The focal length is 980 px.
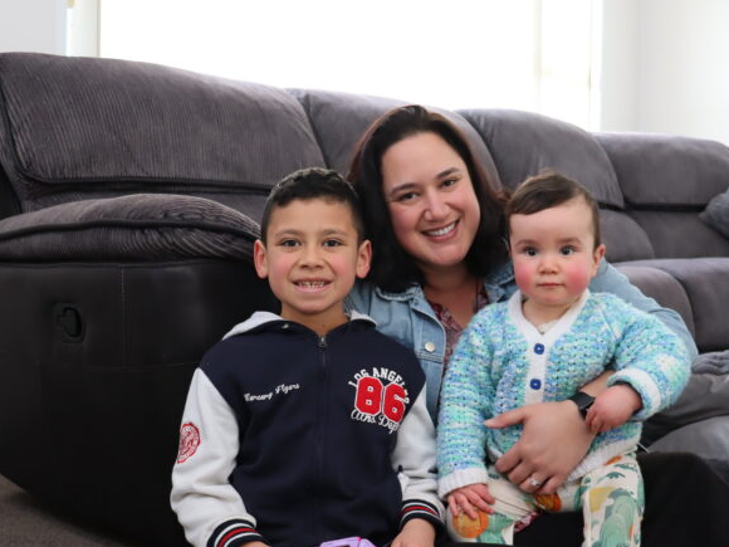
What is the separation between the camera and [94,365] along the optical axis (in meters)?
1.49

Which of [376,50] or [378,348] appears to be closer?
[378,348]

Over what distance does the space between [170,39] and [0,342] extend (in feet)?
5.17

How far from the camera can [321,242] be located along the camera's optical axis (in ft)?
4.21

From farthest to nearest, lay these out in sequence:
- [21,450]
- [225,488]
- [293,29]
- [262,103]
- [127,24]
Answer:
[293,29] > [127,24] > [262,103] > [21,450] > [225,488]

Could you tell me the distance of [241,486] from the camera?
1219mm

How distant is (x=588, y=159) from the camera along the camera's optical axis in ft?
11.7

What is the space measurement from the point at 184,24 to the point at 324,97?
30.0 inches

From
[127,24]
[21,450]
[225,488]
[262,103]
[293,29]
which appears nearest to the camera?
[225,488]

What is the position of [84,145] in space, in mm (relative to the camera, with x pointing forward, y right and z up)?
(1989, -555, 254)

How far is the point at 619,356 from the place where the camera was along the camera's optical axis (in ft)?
4.24

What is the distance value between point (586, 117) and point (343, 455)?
14.8ft

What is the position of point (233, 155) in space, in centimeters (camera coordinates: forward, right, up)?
(220, -29, 26)

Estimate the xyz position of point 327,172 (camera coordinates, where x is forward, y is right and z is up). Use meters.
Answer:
(1.35, -0.05, 0.14)

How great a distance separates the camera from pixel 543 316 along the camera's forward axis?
4.32 feet

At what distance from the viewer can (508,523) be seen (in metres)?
1.25

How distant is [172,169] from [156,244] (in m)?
0.73

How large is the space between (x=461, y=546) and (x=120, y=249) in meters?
0.65

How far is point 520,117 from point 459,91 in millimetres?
1086

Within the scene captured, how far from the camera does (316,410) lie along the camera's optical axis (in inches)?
48.9

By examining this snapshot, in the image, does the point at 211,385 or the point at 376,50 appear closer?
the point at 211,385

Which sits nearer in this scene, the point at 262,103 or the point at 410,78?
the point at 262,103

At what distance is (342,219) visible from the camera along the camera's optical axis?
1.30m
